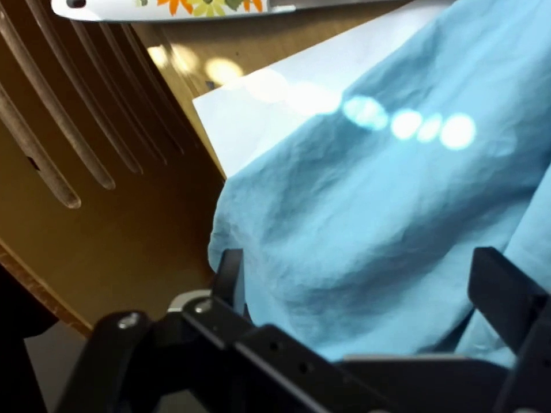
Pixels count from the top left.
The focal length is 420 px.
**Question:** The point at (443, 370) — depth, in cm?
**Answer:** around 9.2 cm

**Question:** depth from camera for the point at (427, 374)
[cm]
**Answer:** around 9.1 cm

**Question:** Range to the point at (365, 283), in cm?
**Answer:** around 22.3 cm

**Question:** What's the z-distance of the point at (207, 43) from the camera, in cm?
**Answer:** around 23.0 cm

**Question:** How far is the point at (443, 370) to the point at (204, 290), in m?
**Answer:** around 0.246 m

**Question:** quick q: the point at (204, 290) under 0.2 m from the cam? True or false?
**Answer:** false

